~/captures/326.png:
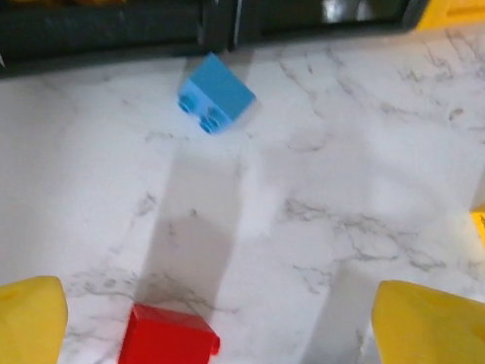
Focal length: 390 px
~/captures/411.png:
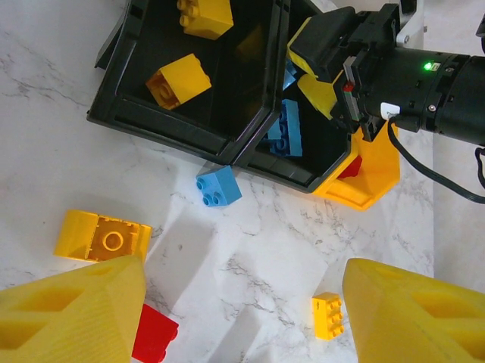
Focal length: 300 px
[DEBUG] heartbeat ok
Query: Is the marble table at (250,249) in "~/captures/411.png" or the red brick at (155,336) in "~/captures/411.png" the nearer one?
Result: The red brick.
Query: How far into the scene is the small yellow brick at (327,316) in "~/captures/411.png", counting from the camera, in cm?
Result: 35.4 centimeters.
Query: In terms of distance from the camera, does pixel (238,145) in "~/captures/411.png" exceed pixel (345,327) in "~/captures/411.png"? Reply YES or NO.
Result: NO.
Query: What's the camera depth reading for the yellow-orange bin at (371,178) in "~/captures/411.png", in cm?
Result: 41.6 centimeters.
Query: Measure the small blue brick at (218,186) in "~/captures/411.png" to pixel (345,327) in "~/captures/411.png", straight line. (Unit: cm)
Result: 29.7 centimeters.
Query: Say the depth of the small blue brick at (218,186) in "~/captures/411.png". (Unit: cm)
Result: 26.0 centimeters.
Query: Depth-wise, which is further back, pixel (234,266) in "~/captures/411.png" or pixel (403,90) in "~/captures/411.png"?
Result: Pixel (234,266) in "~/captures/411.png".
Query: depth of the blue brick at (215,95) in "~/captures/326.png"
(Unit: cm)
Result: 18.9 centimeters.
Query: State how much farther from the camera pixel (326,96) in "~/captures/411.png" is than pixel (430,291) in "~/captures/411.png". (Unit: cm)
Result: 23.0 centimeters.
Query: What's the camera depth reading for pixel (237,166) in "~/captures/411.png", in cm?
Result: 27.5 centimeters.
